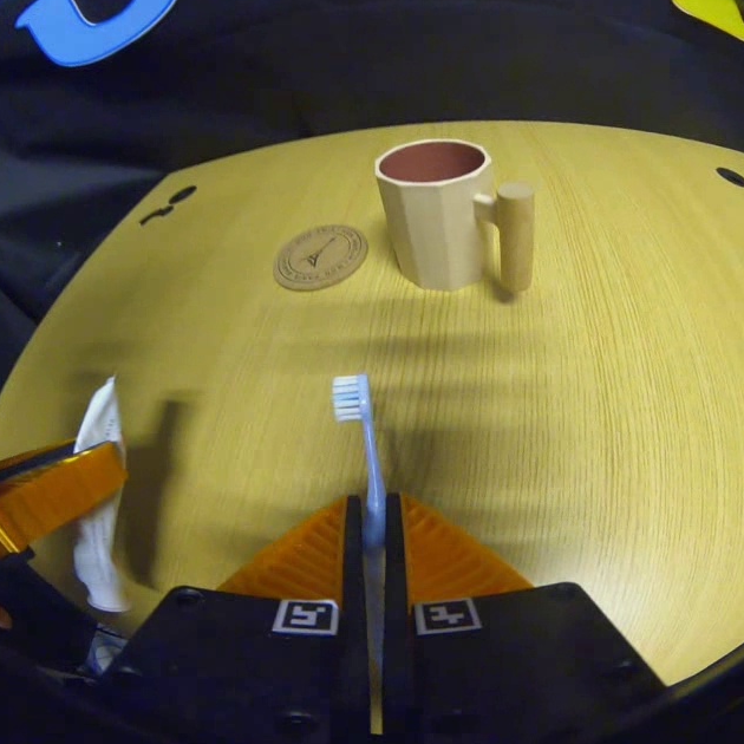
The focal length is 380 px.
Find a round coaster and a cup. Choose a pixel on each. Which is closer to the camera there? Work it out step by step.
Round coaster: at (320, 256), depth: about 31.3 cm
Cup: at (436, 213), depth: about 20.4 cm
Comparison: 20.4 < 31.3
Answer: cup
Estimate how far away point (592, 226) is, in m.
0.26
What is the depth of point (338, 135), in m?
0.48
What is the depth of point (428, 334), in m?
0.24
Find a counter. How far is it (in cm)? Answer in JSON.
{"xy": [674, 399], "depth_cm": 16.5}
